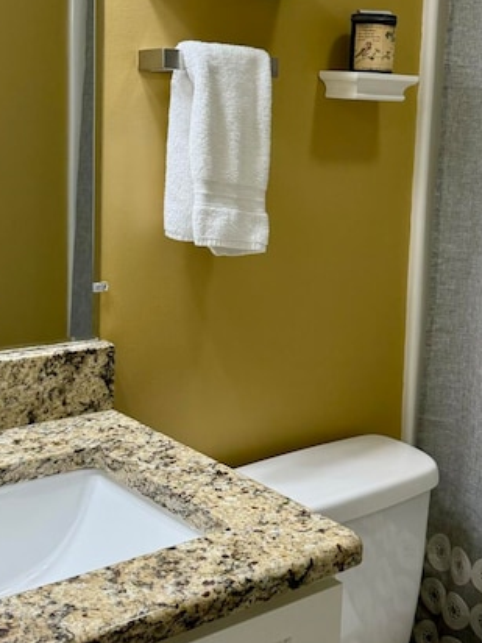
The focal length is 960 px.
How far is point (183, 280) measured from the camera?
1.54 meters

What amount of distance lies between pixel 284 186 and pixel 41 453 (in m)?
0.64

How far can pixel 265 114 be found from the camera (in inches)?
56.4

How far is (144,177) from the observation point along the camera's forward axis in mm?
1448

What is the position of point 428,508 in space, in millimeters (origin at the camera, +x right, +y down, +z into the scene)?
(352, 347, 1826)

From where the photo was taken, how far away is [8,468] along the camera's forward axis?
4.01ft

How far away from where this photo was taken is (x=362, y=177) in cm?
177

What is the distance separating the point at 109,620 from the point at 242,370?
2.63 ft

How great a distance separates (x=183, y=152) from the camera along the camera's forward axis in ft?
4.59

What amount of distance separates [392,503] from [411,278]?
473 millimetres

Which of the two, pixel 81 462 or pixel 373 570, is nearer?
pixel 81 462

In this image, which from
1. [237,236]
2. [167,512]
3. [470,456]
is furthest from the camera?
[470,456]

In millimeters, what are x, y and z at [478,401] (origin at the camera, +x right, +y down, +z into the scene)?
(450, 152, 1826)

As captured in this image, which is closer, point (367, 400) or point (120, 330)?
point (120, 330)

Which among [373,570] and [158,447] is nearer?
[158,447]

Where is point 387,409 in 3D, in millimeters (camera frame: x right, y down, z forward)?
(293, 174, 1928)

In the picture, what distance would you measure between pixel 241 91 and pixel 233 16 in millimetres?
176

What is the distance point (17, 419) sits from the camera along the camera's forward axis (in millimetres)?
1367

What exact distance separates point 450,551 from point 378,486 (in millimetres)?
379

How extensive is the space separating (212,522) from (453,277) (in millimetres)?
926

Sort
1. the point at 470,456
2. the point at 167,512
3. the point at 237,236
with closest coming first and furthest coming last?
the point at 167,512
the point at 237,236
the point at 470,456

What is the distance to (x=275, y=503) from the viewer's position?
1.15 m

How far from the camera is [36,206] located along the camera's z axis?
1.36 metres
